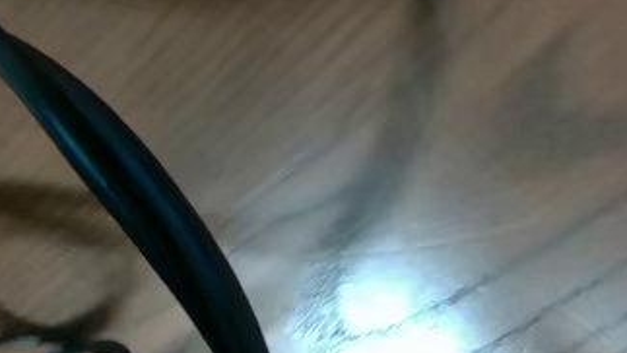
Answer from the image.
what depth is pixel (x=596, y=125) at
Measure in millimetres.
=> 204 millimetres
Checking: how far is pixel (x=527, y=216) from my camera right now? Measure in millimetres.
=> 211 millimetres
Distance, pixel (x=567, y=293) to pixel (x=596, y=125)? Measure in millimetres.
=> 56 millimetres
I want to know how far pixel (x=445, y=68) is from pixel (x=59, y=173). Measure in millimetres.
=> 131 millimetres
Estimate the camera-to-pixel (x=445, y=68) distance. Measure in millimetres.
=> 201 millimetres
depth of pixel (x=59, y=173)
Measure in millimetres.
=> 208 millimetres
